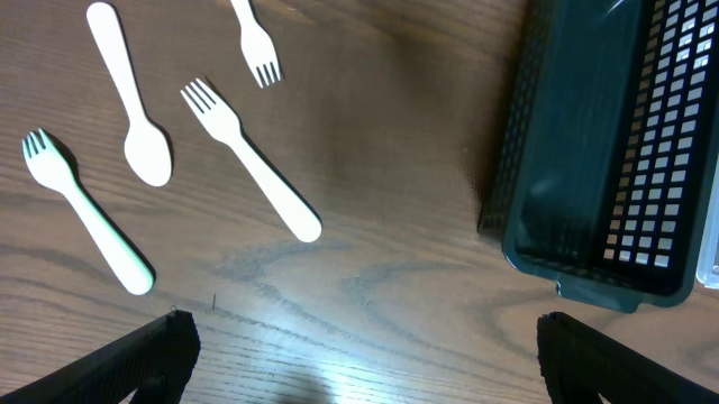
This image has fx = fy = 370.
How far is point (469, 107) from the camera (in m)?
0.318
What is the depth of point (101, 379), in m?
0.068
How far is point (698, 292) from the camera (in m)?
0.322
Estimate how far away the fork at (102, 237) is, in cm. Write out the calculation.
Physical size ~ 15.7 cm
Endpoints: (26, 137), (144, 293)
Size in pixels = sqrt((144 - 26)**2 + (293 - 137)**2) = 196 px
Distance = focal length * physical size / size in pixels = 370 * 15.7 / 196 = 29.6 cm
